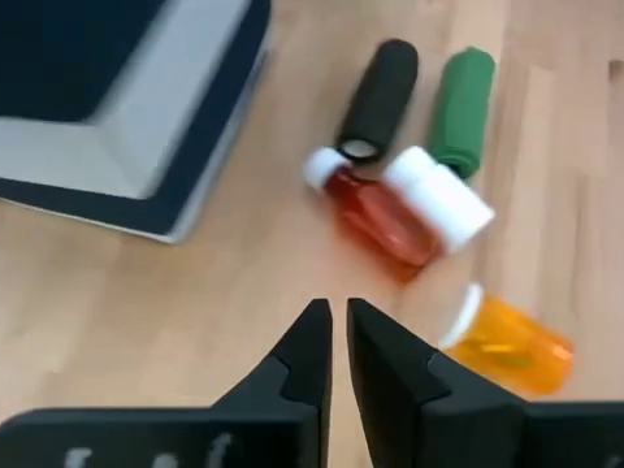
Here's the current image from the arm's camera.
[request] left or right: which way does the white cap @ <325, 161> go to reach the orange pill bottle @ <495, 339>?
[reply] right
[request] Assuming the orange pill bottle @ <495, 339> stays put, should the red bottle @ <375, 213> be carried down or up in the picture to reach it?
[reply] down
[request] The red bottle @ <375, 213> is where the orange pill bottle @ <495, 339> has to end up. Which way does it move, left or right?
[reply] left
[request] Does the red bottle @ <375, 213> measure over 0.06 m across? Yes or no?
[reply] no
